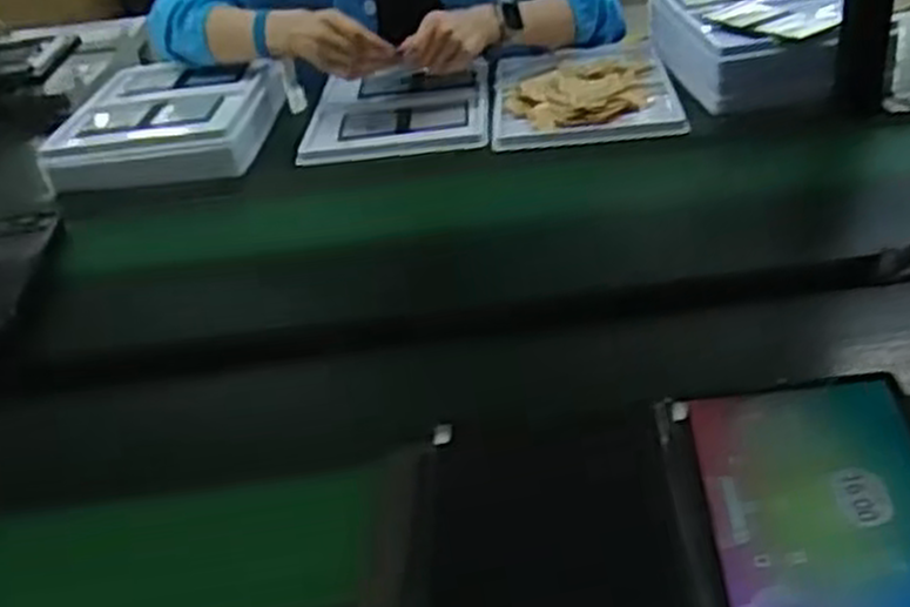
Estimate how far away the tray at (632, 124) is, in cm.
129.8
